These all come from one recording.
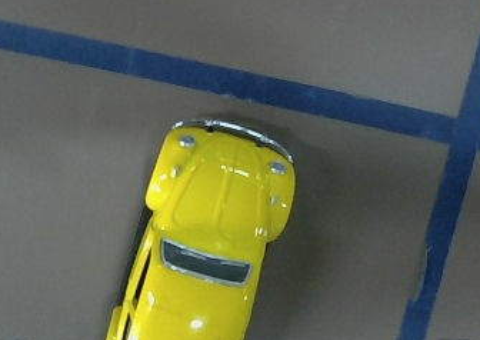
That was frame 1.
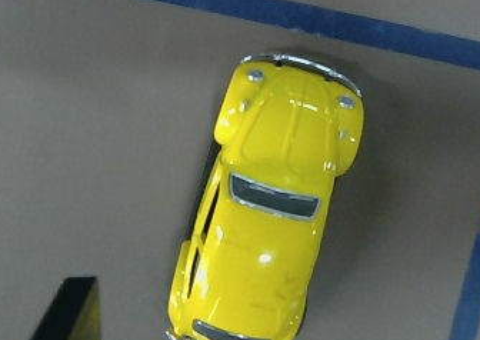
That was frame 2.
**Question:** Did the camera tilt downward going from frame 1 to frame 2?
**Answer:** Yes

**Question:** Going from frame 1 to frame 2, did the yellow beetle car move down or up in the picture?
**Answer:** Up

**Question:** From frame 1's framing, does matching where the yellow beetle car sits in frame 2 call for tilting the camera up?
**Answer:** No

